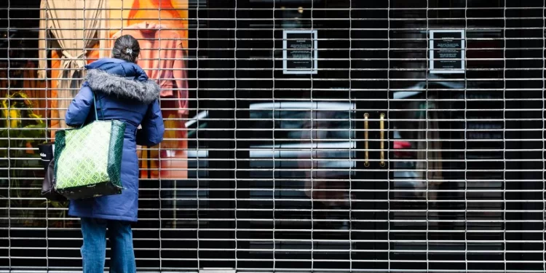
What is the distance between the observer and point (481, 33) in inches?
472

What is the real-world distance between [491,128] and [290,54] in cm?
181

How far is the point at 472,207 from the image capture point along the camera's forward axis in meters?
12.1

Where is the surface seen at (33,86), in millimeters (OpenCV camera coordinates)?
(-2068, -433, 12250)

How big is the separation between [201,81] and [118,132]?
2.86m

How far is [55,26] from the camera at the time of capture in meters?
12.0

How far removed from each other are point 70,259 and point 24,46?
1.89 metres

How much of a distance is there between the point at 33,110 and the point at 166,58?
4.22 feet

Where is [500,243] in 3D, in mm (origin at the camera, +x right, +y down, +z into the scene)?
(1923, 905, 12016)

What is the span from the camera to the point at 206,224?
12164 mm

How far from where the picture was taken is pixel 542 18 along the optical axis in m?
11.5

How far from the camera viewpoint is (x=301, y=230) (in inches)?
456

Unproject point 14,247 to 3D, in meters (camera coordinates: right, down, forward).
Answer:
(-2.17, 0.93, 11.94)

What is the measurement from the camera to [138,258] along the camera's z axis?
12039 mm

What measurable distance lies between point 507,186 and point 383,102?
128 cm

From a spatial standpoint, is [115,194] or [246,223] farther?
[246,223]

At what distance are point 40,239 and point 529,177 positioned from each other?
4.16 m

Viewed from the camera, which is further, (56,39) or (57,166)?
(56,39)

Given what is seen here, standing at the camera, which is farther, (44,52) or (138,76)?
(44,52)

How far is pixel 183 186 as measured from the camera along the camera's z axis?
12.1 m

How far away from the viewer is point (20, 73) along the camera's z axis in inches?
483
